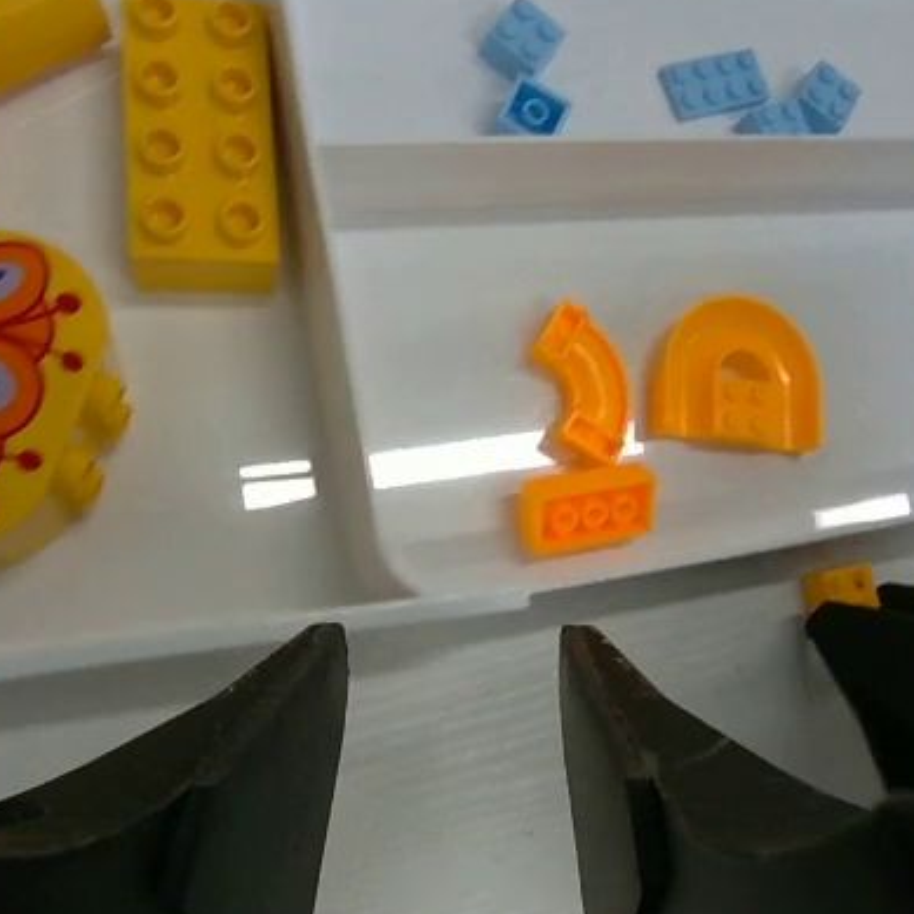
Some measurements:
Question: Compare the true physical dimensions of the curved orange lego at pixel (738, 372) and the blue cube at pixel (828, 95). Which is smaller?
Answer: the blue cube

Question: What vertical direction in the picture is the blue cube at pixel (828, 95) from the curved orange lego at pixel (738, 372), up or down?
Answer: up

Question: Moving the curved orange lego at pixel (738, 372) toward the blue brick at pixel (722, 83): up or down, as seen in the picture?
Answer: up

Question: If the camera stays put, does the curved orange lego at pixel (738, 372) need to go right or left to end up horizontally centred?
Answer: left

